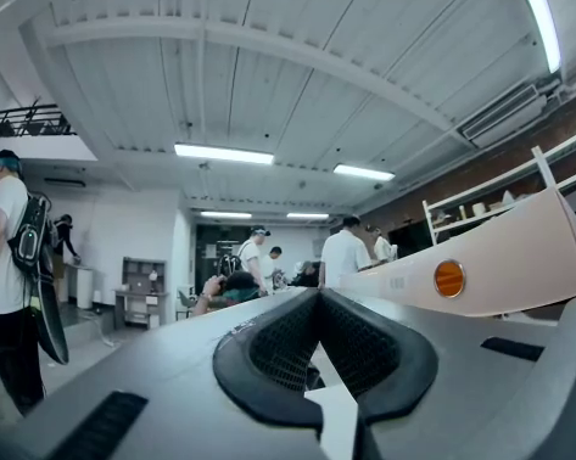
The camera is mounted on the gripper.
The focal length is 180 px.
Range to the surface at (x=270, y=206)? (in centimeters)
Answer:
492.0 centimeters, roughly.
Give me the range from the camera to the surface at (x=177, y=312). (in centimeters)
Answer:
365.6 centimeters, roughly.
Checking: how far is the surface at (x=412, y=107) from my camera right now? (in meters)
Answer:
Roughly 1.501 meters.
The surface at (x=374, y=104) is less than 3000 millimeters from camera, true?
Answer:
Yes.
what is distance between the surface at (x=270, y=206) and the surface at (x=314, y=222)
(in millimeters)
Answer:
Just about 1303 millimeters.
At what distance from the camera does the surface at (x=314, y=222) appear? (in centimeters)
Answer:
Roughly 515.2 centimeters.
